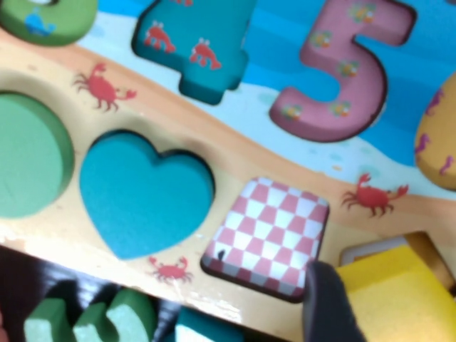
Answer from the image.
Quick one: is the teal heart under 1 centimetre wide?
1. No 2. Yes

1. No

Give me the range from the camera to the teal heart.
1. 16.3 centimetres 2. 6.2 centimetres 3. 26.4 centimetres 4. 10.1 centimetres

4. 10.1 centimetres

